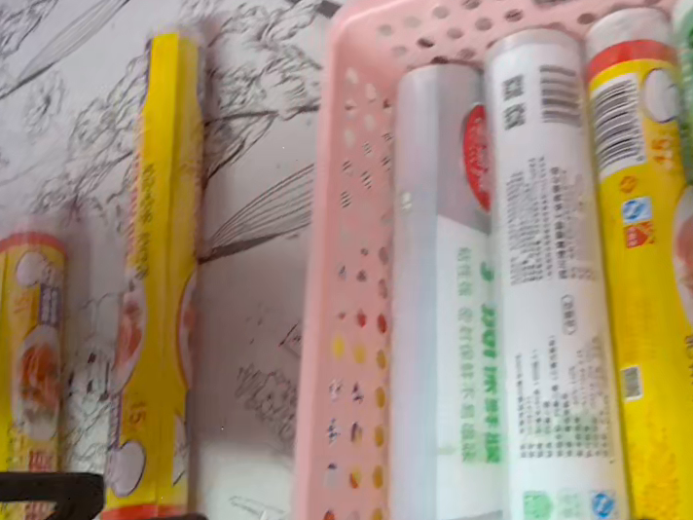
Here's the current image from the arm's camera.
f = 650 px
Report the depth value at the spot at 557,217. (Unit: centimeters)
Approximately 25.3 cm
Estimate how far from the lens the spot at 580,59 is. (Unit: centimeters)
Approximately 28.1 cm
So how far is the spot at 224,239 from the spot at 127,359? (Unit: centimeters)
Approximately 8.6 cm
Estimate the distance that separates the spot at 580,59 and the spot at 154,392. (Unit: centimeters)
Approximately 26.9 cm
Tell me the distance from the camera to the spot at 154,392. (Unit: centimeters)
Approximately 37.4 cm
Which is further off, the spot at 127,359 or the spot at 627,408?
The spot at 127,359
Tell me the distance between the spot at 627,408 and the spot at 557,217. (Unit: centimeters)
Approximately 7.2 cm
How far back from the lens is the spot at 369,439? (Unit: centimeters)
Approximately 26.4 cm
